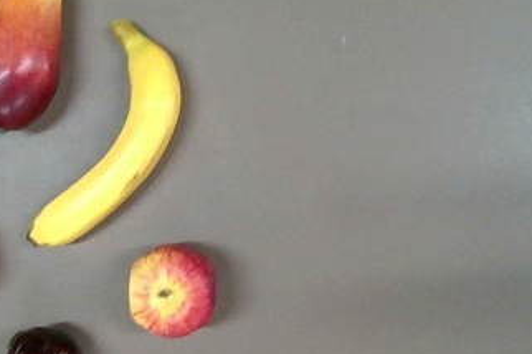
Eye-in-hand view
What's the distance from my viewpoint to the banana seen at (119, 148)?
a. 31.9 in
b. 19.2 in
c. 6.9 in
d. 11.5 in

b. 19.2 in

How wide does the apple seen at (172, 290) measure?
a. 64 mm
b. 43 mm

a. 64 mm

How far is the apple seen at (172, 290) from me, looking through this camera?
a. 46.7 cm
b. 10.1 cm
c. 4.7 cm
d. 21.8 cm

a. 46.7 cm

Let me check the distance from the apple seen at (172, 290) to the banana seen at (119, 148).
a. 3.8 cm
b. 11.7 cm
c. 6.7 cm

b. 11.7 cm

